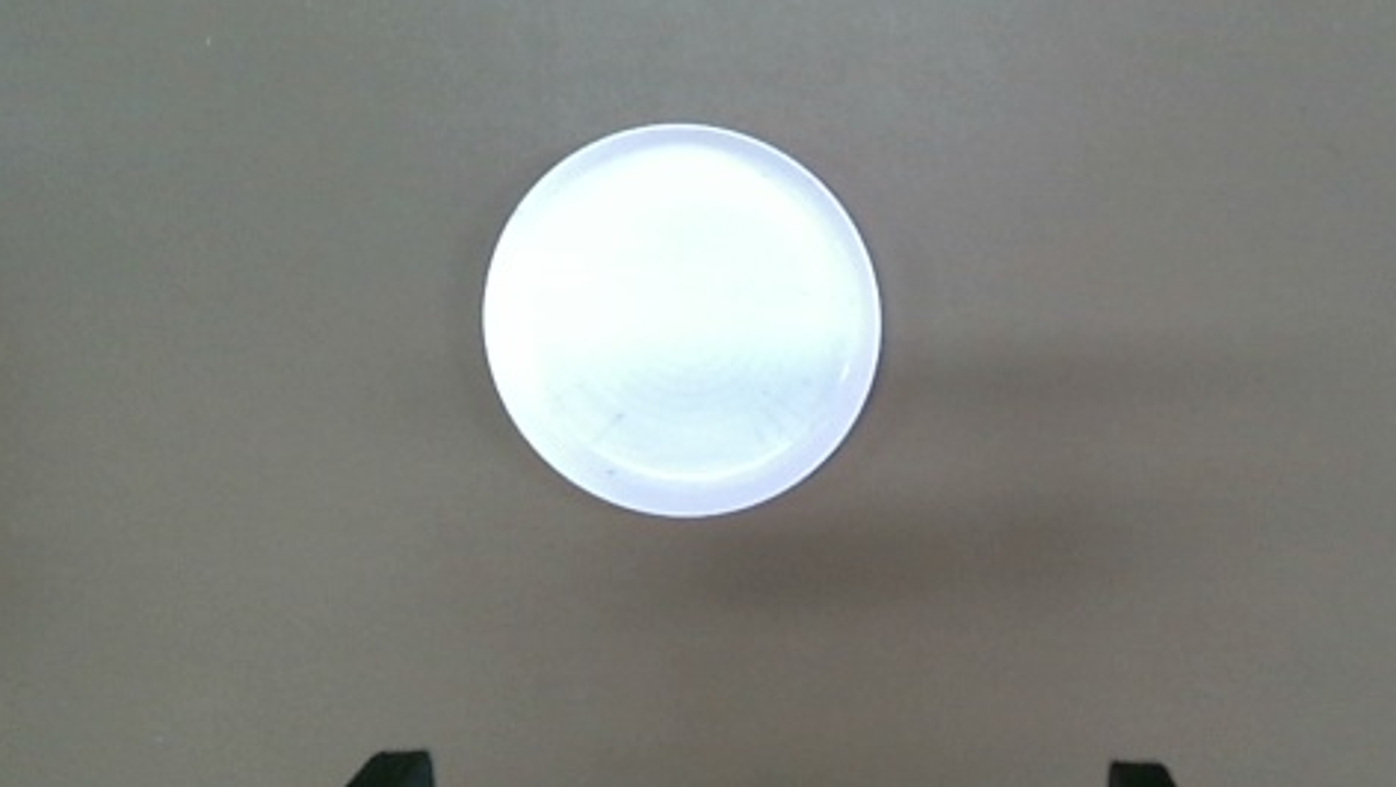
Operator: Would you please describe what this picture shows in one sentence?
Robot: A round white plate or shallow dish rests on a plain grey-brown surface, with two dark gripper tips showing at the bottom edge.
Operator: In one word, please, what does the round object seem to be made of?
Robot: Plastic
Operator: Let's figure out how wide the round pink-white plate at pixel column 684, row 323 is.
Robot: 187 millimeters
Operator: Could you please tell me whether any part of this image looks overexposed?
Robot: Yes, the upper part of the round white object is so bright that its detail is washed out.
